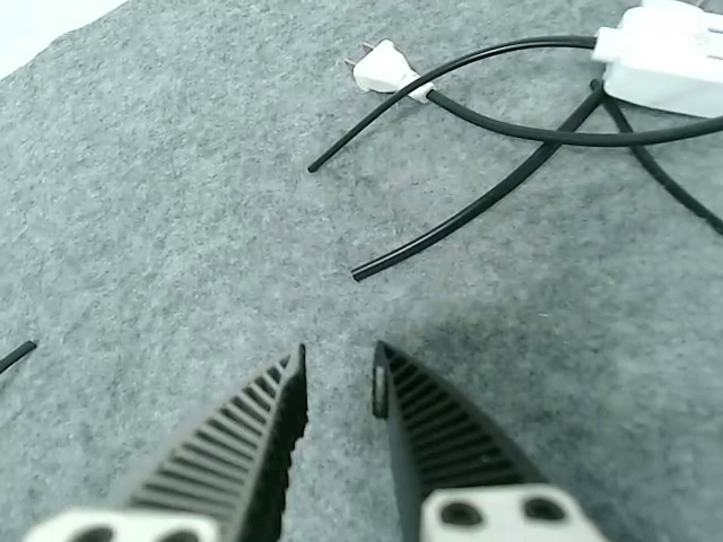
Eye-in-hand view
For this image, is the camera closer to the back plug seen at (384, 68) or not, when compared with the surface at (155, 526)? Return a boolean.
false
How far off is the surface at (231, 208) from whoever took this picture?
211 millimetres
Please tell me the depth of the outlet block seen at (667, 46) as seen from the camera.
165 millimetres
